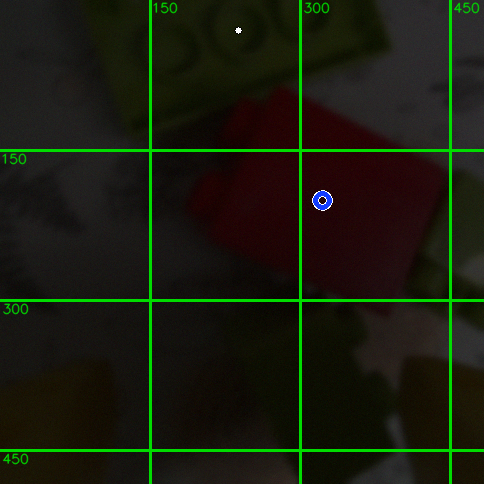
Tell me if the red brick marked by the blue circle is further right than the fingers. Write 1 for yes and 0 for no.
1

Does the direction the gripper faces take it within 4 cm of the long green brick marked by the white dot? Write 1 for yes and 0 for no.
0

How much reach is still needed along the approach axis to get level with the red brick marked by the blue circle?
The red brick marked by the blue circle lies ahead of the gripper tips, along the gripper axis, by 1.5 cm.

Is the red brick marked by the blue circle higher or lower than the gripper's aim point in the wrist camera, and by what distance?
The up/down offset of the red brick marked by the blue circle from the tool axis, in the gripper's frame, is 2.9 cm up.

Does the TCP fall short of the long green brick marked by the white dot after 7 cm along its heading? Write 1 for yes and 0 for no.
0

